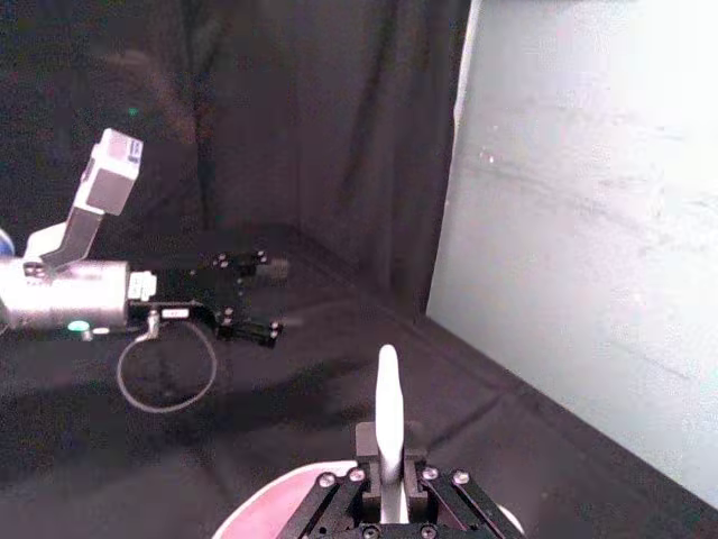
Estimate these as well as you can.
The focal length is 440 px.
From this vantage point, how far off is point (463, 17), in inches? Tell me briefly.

From the lens, point (463, 17) is about 32.2 in away.

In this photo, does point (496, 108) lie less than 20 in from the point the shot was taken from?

nope

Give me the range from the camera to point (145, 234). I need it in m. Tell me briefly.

The camera sees point (145, 234) at a depth of 0.815 m.

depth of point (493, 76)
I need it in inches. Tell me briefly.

The camera is separated from point (493, 76) by 32.5 in.

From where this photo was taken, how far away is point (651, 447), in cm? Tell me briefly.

Seen from the camera, point (651, 447) lies at a depth of 72.5 cm.

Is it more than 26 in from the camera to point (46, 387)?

nope

